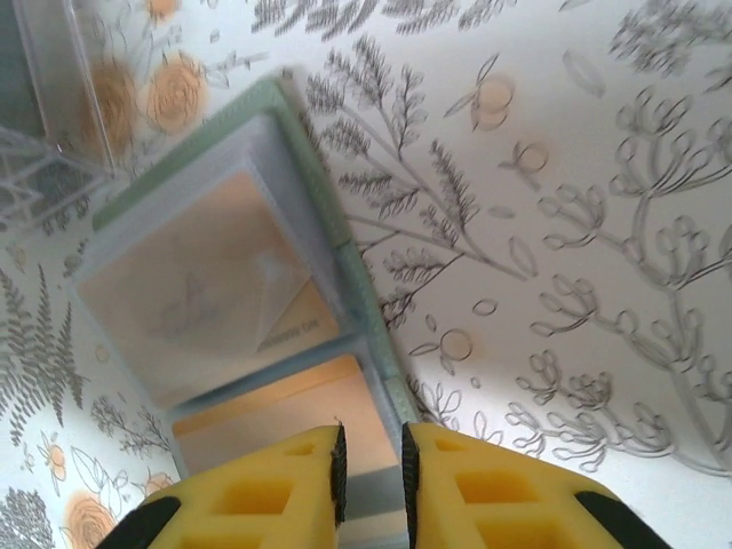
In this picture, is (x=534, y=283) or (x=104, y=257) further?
(x=104, y=257)

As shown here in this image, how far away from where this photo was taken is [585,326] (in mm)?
114

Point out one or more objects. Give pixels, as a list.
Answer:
- card holder [184,166]
- clear plastic box [57,93]

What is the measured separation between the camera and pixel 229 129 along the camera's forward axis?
15.6 cm

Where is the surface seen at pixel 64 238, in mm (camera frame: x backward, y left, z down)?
(-204, 140, -16)

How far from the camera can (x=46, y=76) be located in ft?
0.66

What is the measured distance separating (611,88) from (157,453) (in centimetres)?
20.6

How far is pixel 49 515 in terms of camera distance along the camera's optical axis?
223 millimetres

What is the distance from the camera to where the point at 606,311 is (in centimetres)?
11.1

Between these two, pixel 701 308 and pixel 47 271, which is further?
pixel 47 271

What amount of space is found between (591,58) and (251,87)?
0.349ft

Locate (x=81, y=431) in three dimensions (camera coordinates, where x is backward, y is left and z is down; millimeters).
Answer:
(-208, 135, 74)

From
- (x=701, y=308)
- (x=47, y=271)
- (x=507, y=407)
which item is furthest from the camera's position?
(x=47, y=271)

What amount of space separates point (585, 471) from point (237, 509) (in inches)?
3.61

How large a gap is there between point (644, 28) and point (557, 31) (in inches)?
0.76

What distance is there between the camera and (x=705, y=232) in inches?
4.00

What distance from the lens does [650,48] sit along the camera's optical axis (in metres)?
0.10

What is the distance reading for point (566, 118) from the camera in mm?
112
